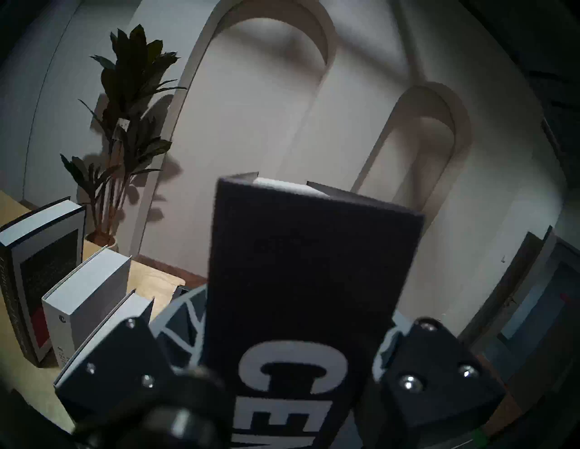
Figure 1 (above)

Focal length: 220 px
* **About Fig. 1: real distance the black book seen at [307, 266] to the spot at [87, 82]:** 2.11 meters
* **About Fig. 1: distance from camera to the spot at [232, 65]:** 1.35 meters
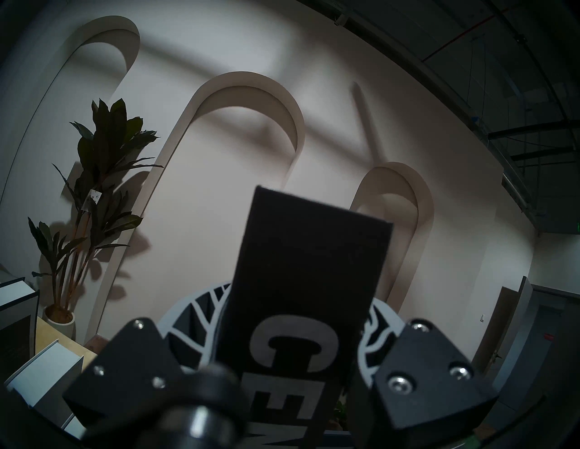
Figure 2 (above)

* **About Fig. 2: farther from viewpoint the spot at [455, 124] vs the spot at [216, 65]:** The spot at [455, 124]
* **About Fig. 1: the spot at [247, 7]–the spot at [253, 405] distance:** 1.91 meters
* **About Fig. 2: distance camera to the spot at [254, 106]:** 1.60 meters
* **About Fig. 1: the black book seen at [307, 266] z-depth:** 0.06 meters
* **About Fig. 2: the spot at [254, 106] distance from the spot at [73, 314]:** 1.90 meters
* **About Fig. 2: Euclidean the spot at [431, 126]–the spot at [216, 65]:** 1.79 meters
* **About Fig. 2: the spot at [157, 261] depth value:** 1.47 meters
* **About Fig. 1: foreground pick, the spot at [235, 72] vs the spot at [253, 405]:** The spot at [253, 405]
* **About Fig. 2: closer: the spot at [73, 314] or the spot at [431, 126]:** The spot at [73, 314]
